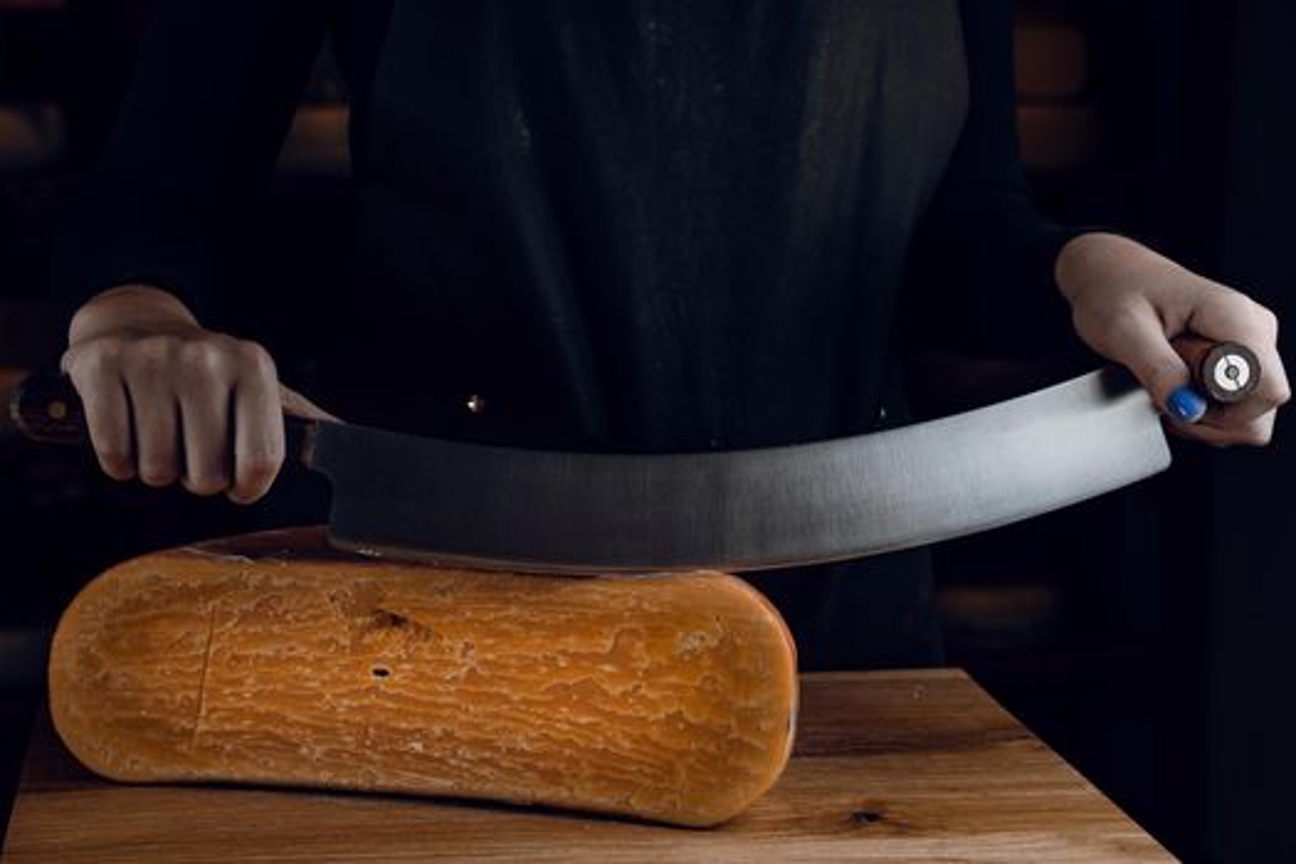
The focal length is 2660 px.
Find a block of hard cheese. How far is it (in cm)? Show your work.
Pixel: (428, 677)
Edges: (50, 662), (791, 707)
Size in pixels = √((791 − 50)² + (707 − 662)²) = 742 px
Physical size ≈ 33.0 cm
Distance from the camera = focal length × physical size ÷ size in pixels = 2660 × 33.0 ÷ 742 = 118.3 cm
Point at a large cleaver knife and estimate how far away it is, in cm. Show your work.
Pixel: (722, 485)
Edges: (30, 435), (1255, 376)
Size in pixels = √((1255 − 30)² + (435 − 376)²) = 1226 px
Physical size ≈ 50.5 cm
Distance from the camera = focal length × physical size ÷ size in pixels = 2660 × 50.5 ÷ 1226 = 109.6 cm
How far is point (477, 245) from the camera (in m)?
1.399
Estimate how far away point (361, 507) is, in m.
1.113
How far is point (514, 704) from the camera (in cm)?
117.8
